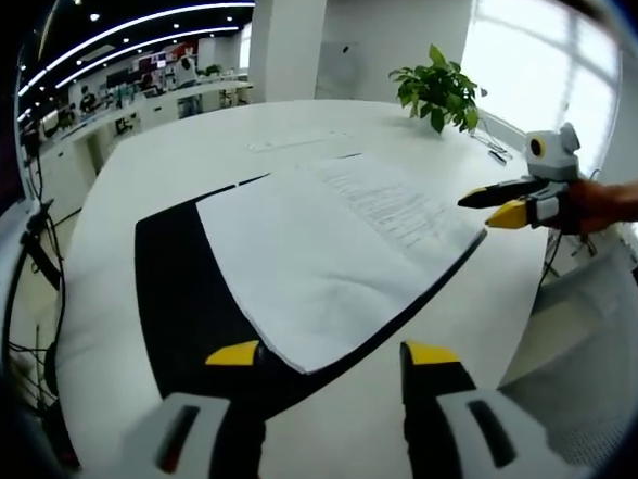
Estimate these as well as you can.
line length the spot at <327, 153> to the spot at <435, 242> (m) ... 0.314
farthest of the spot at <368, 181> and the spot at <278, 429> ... spot at <368, 181>
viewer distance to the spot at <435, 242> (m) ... 0.276
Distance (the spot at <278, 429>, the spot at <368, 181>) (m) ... 0.371
